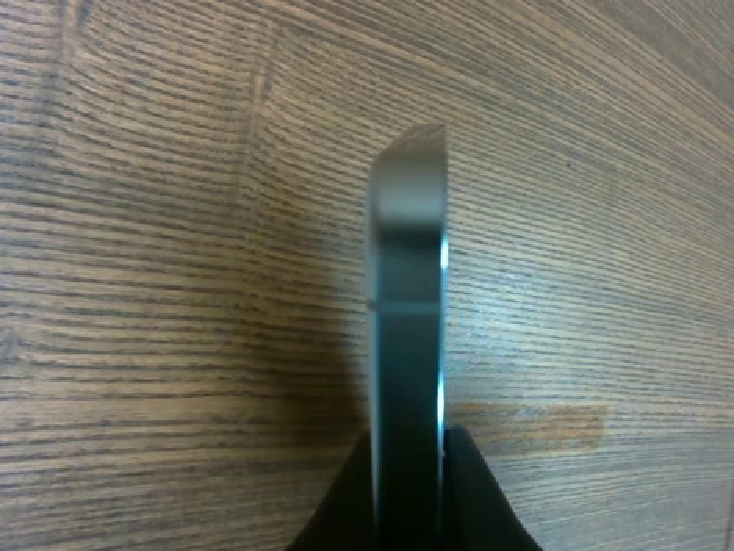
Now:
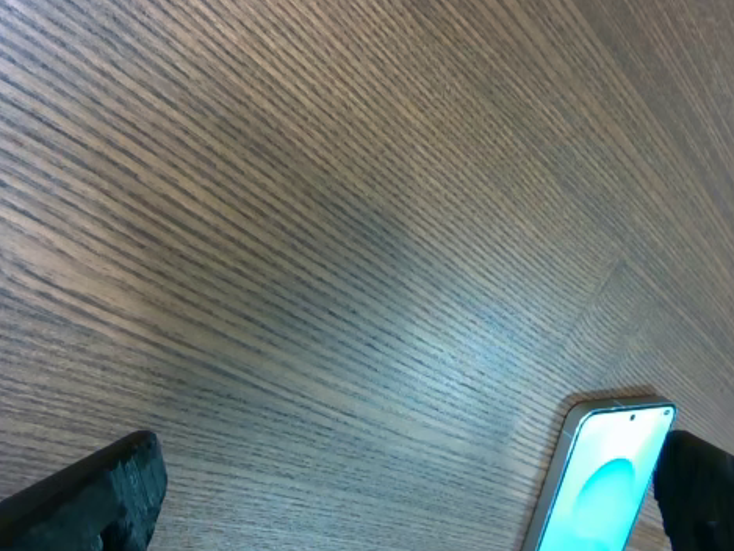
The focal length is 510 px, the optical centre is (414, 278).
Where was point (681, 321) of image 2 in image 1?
[384, 60]
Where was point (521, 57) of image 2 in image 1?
out of view
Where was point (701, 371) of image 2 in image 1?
[498, 143]
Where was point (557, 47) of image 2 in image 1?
out of view
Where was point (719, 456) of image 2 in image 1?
on the gripper
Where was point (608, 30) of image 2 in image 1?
out of view
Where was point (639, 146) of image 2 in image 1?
out of view
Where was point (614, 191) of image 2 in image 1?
out of view
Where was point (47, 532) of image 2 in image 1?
on the gripper
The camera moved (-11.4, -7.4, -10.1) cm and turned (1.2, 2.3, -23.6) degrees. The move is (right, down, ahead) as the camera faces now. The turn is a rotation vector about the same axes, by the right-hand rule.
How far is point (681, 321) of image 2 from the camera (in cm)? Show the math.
Match in image 1: (384, 60)
Lens distortion: small
Without the rotation = (384, 60) rotated by (-1.2, -2.3, 23.6) degrees = (451, 74)
Parallax in y = 74 - 321 = -247 px
Pixels from centre = 74 - 278 = -204 px
Depth = (focal length · move down - pixels from centre · move ahead) / parallax = (510 · (-7.4) - (-204) · (-10.1)) / (-247) = (-3774 - 2060.4) / (-247) = -5834.4 / (-247) = 23.6 cm
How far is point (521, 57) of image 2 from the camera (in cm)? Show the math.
Match in image 1: out of view, so can't triangulate
Depth ≈ 14.6 cm
